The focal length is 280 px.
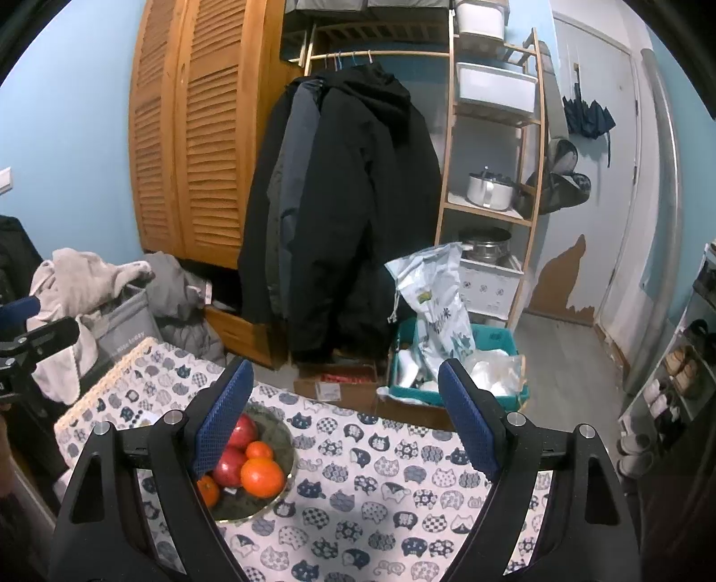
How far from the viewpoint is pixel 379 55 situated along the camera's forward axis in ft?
2.112

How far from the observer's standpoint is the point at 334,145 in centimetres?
57.1

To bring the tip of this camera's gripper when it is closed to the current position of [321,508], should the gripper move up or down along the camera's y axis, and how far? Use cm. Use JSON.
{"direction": "down", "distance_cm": 28.8}

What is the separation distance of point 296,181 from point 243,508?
2.208 feet

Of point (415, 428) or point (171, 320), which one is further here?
point (171, 320)

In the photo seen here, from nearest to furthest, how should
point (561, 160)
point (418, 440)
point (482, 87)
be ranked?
point (418, 440) → point (482, 87) → point (561, 160)

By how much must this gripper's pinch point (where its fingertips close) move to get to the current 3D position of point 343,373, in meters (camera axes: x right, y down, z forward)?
(-0.012, 0.251, 0.797)

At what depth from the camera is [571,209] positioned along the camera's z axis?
1144 mm

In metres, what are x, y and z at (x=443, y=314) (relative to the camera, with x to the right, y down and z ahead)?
(0.250, 0.063, 0.680)

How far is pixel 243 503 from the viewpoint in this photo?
1.051 ft

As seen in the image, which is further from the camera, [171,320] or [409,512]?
[171,320]

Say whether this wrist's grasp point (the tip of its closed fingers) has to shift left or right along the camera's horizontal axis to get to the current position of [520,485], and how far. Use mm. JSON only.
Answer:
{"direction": "right", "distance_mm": 42}

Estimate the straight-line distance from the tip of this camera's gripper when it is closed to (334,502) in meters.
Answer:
0.347

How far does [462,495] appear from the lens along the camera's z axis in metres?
0.338

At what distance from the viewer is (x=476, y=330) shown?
2.484 ft

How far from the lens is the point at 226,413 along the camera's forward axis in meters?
0.082

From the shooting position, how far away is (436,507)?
32.4 cm

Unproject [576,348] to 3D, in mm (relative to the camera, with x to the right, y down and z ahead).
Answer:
(1349, 347, 1176)

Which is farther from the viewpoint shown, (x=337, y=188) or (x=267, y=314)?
(x=267, y=314)

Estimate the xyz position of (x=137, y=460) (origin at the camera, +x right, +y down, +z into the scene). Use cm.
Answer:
(-6.2, 5.1, 5.3)

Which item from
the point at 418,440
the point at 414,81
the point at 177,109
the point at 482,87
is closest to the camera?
the point at 418,440

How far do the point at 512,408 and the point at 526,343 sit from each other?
930 mm

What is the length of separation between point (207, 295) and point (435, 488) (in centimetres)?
105.2

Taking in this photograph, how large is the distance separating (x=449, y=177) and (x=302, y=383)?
2.965 ft

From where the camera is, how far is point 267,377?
1.033 meters

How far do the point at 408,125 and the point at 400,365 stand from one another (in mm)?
715

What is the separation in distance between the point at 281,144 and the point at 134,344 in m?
0.667
